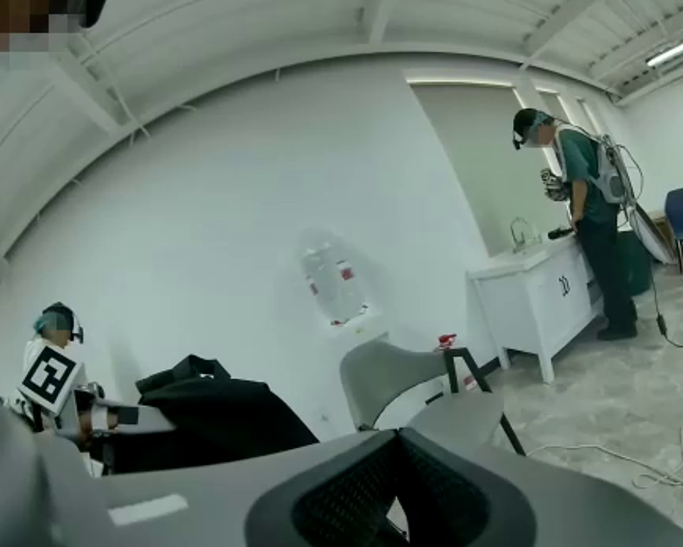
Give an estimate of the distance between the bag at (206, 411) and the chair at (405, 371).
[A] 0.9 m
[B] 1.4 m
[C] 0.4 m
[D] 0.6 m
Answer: [A] 0.9 m
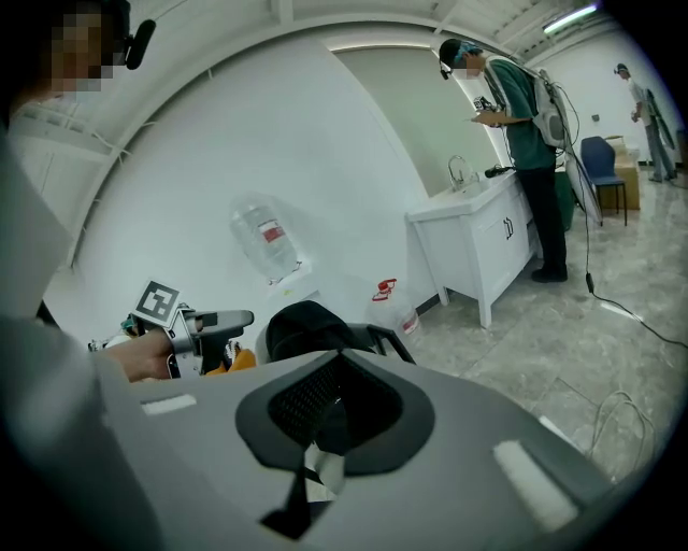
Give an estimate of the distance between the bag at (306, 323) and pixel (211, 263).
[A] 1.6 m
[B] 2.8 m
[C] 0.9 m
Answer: [C] 0.9 m
